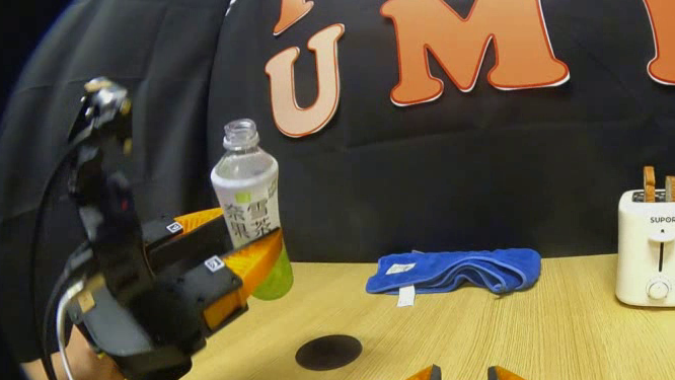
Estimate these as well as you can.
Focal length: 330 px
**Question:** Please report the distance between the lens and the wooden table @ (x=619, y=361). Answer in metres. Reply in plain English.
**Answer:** Somewhere near 0.192 m.

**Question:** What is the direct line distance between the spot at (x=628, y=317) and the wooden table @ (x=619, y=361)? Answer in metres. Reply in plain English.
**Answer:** Approximately 0.111 m.

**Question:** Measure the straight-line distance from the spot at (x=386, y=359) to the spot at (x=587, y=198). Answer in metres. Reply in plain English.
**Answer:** That's roughly 0.500 m.

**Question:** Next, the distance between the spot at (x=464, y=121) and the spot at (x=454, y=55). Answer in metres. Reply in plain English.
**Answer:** About 0.173 m, straight-line.

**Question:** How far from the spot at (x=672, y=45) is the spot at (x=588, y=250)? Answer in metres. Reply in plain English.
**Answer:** Roughly 0.529 m.

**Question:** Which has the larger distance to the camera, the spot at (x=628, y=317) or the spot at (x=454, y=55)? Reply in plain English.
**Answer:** The farther one is the spot at (x=454, y=55).

